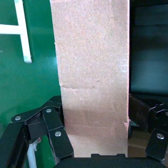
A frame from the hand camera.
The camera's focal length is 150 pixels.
distance from camera to pixel (30, 25)? No need to be exact.
I'd estimate 115 centimetres.
quick check: pixel (141, 87) or pixel (158, 25) closer to cam?
Pixel (158, 25).
Tell me how far into the scene pixel (0, 99) sits, measured from the camera. No need to be exact.
Maybe 163 centimetres.
Tell me how far into the scene pixel (25, 105) sits, measured from the camera. No need to be exact.
It's roughly 153 centimetres from the lens.
I'm wondering how far pixel (35, 80) is from pixel (141, 87). No need to be exact.
Around 109 centimetres.
How far is pixel (30, 25) away from pixel (25, 105)? No need to be exact.
That's roughly 78 centimetres.
